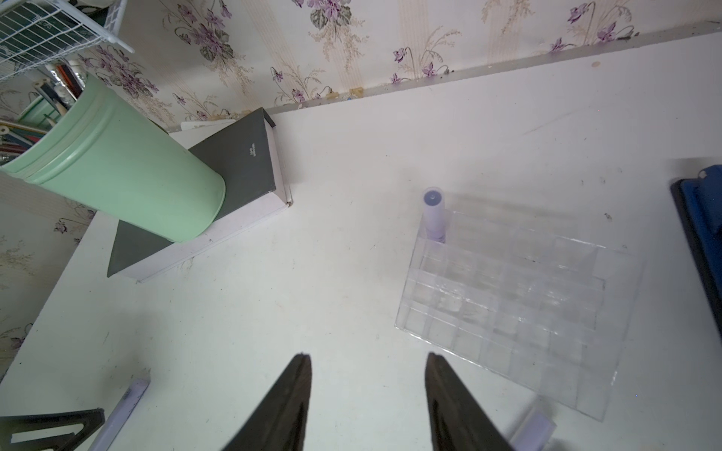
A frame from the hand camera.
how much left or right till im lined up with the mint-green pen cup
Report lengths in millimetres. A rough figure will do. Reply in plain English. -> 237 millimeters to the left to line up with the mint-green pen cup.
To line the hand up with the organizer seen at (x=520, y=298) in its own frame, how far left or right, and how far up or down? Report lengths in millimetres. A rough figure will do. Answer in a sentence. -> Aligning the claw with the organizer seen at (x=520, y=298) in gripper coordinates takes 144 millimeters to the right and 75 millimeters down.
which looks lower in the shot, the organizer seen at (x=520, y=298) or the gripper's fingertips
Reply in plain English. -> In the shot, the gripper's fingertips appear lower than the organizer seen at (x=520, y=298).
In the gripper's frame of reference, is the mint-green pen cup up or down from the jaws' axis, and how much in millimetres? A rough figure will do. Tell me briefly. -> Approximately 35 millimeters up.
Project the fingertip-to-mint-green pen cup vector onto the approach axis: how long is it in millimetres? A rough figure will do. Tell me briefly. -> About 167 millimeters, forward only.
